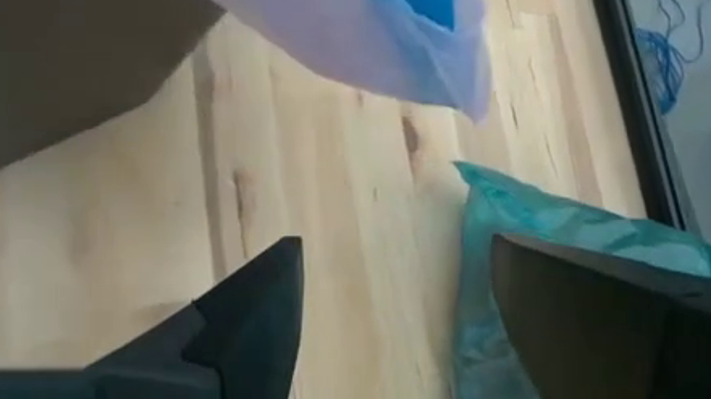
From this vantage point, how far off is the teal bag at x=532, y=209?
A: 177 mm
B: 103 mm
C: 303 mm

C

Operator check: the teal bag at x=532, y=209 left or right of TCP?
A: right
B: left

A

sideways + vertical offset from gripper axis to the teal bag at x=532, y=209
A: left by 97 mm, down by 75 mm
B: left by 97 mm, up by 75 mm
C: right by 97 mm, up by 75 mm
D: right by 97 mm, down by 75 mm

D

